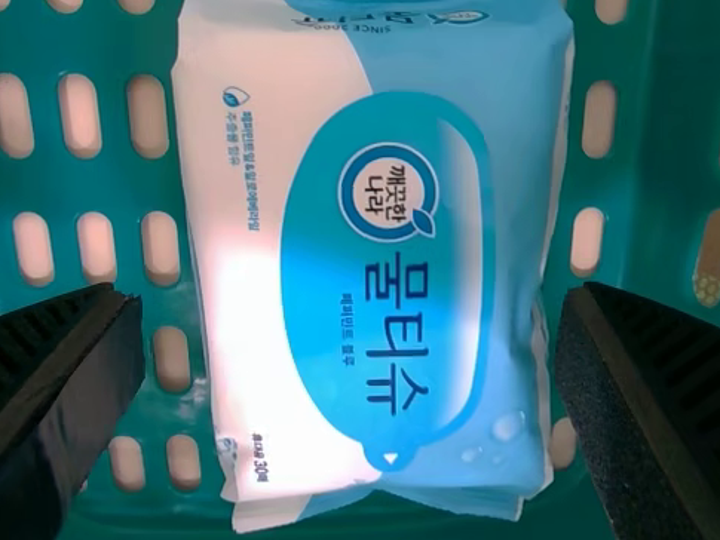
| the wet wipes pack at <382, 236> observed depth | 4.8 in |
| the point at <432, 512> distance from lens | 7.8 in |
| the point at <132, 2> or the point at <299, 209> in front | the point at <299, 209> |
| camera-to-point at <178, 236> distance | 6.7 in |
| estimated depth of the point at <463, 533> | 7.6 in |
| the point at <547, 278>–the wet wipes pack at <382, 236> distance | 3.1 in |
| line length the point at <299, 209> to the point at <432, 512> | 5.0 in |
